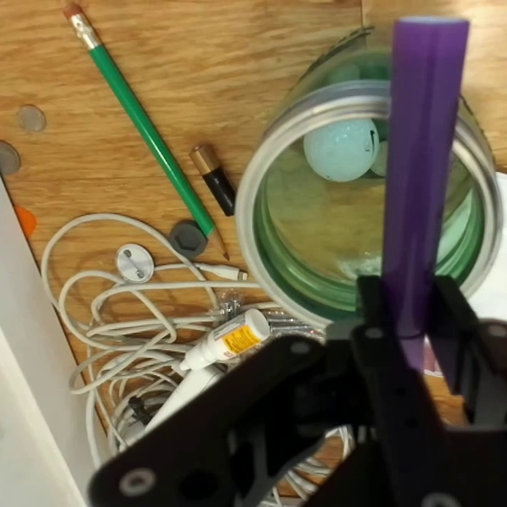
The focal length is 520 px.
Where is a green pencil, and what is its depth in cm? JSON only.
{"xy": [172, 171], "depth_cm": 33.8}
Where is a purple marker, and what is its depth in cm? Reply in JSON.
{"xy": [429, 37], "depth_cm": 11.8}
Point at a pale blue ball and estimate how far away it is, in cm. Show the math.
Location: (341, 145)
Edge pixels: (309, 163), (378, 139)
Apparent span = sqrt((378 - 309)**2 + (163 - 139)**2) = 73 px
True span ~ 4.1 cm
Distance = focal length * true span / apparent span = 520 * 4.1 / 73 = 29.2 cm
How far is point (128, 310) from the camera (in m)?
0.40
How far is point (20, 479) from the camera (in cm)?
38.6
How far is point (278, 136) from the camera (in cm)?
15.4
